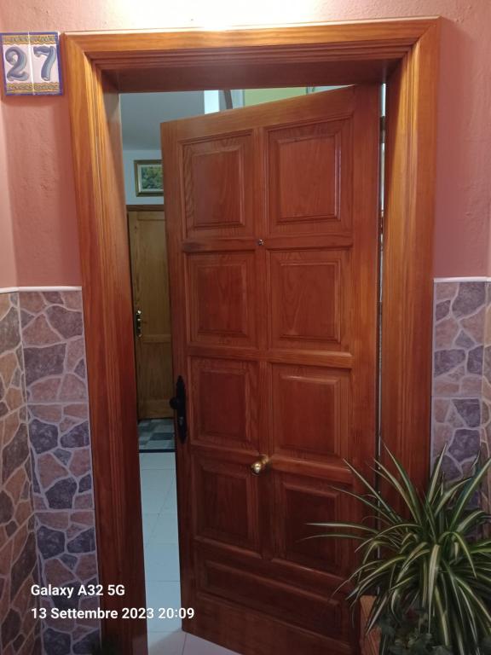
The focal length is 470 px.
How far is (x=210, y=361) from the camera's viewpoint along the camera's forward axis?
179cm

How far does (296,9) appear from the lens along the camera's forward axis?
4.00 feet

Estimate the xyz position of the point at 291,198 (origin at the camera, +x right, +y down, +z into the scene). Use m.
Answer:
(0.15, -0.43, 1.58)

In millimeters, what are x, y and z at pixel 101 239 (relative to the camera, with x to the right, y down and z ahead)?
(-401, -246, 1312)

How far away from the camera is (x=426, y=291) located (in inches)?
50.0

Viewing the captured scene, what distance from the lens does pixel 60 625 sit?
4.72ft

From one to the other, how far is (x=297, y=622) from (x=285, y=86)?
1829 mm

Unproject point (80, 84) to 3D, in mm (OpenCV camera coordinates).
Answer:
(-438, -644, 1248)

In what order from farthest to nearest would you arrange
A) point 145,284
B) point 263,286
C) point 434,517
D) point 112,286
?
1. point 145,284
2. point 263,286
3. point 112,286
4. point 434,517

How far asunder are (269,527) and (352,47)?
62.0 inches

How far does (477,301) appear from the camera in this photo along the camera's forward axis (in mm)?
1264

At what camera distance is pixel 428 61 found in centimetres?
120

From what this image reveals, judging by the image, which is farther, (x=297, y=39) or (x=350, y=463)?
(x=350, y=463)

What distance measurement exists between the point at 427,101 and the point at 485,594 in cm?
121

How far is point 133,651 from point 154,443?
2.70 m

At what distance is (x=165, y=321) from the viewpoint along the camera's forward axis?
182 inches

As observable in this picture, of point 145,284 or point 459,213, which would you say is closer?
point 459,213

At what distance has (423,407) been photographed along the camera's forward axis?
4.28 feet

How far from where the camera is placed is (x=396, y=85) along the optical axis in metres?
1.30

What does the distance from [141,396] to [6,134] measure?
3688 mm

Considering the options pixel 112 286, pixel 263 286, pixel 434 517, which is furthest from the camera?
pixel 263 286

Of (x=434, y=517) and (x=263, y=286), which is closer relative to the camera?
(x=434, y=517)

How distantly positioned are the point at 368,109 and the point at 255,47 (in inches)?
16.2
